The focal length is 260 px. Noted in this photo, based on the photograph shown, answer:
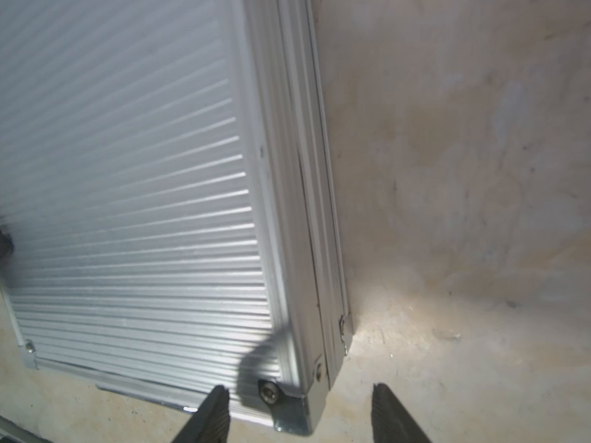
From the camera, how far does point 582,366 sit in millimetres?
96

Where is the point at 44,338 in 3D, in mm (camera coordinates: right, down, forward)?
(-145, 63, 154)

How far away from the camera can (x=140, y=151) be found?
0.095 meters

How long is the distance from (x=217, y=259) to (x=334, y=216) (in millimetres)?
59

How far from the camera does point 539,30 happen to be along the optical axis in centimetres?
8.8

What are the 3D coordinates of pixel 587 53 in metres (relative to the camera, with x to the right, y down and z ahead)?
(0.094, -0.050, 0.084)

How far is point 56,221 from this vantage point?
4.82 inches

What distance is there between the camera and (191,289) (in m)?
0.097

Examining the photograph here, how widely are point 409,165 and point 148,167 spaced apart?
10.2 cm

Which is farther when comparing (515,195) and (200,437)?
(515,195)

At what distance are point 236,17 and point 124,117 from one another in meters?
0.052

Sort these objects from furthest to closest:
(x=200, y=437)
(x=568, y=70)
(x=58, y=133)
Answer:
(x=58, y=133) → (x=568, y=70) → (x=200, y=437)

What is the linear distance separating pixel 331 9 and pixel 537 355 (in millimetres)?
159

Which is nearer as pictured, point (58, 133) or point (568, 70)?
point (568, 70)

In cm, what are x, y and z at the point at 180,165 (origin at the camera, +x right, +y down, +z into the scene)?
(-3.8, -1.7, 8.9)

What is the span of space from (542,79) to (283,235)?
0.332 feet

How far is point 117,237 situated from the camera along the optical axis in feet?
0.355

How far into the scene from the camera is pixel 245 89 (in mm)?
76

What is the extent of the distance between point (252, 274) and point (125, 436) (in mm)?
313

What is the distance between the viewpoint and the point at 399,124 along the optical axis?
0.111m

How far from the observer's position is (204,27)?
78 mm

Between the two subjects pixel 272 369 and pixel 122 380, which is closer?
pixel 272 369

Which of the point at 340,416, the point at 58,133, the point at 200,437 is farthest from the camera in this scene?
the point at 340,416
